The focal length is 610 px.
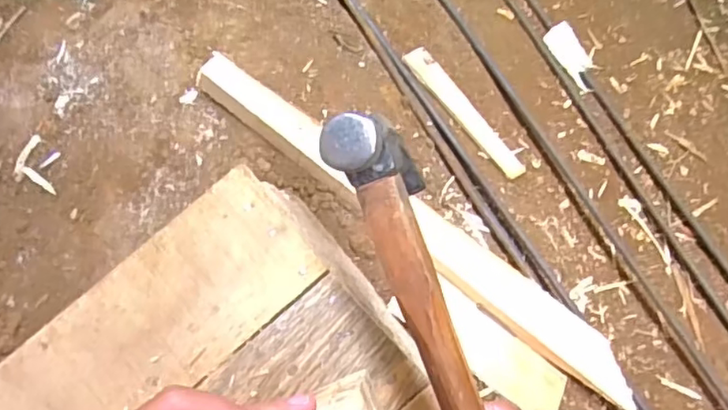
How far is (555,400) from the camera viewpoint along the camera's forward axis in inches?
18.59

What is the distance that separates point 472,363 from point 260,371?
175mm

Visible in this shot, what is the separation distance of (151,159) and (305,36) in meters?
0.175

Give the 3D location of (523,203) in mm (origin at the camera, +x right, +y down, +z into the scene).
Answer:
(144, -1, 544)

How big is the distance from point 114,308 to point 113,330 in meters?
0.013

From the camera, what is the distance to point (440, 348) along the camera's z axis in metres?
0.276

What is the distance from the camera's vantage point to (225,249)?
15.23 inches

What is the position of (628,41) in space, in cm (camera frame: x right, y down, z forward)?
(26.6, -16.4, 60.1)

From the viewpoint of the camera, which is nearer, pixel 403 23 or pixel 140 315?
pixel 140 315

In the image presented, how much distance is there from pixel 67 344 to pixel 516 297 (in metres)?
0.322

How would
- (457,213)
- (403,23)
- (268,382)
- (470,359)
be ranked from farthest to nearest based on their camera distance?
(403,23)
(457,213)
(470,359)
(268,382)

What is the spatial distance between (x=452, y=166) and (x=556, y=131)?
4.48 inches

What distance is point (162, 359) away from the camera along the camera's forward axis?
0.380 meters

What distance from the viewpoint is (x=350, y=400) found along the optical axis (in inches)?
11.56

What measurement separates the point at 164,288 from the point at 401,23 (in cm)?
33.9

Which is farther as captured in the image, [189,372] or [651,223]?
[651,223]

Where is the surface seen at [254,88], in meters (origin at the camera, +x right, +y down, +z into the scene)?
(-0.085, -0.091, 0.486)

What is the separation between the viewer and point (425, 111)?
546mm

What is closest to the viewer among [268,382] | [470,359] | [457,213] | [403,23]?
[268,382]

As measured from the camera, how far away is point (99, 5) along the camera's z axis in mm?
572

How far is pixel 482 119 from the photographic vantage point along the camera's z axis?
0.558 meters

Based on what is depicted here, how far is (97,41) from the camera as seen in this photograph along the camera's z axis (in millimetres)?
539

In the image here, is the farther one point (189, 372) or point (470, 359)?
point (470, 359)
